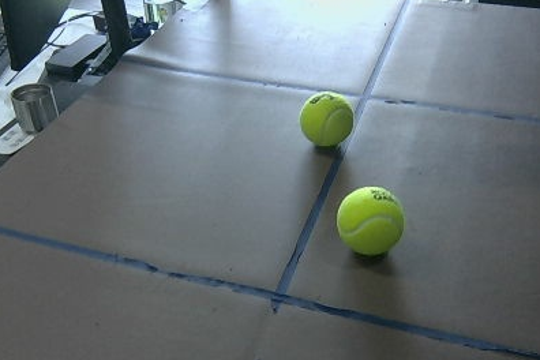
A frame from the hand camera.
From the viewpoint of this photo, the ball at x=371, y=212 is sixty-one centimetres away.
Width-wise, the ball at x=371, y=212 comes in at six centimetres.
